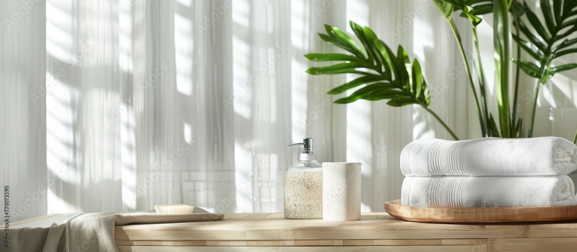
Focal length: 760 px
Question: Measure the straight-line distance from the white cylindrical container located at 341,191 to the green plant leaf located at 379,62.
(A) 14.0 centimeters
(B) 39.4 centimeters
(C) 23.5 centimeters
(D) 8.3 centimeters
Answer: (B) 39.4 centimeters

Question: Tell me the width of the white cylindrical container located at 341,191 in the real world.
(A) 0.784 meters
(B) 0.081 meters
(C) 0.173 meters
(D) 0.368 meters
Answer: (B) 0.081 meters

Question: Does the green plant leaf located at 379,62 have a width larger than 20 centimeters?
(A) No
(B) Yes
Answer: (A) No

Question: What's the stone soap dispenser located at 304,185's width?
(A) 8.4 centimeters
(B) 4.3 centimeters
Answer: (A) 8.4 centimeters

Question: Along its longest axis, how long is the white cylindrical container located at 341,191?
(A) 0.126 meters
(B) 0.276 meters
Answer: (A) 0.126 meters

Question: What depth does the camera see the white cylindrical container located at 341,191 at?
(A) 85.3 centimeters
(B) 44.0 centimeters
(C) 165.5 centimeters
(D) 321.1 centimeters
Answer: (C) 165.5 centimeters

